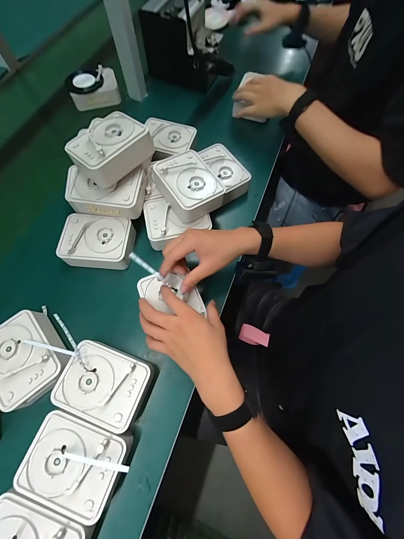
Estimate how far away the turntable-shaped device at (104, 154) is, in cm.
40.4
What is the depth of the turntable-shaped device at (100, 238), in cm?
44.9
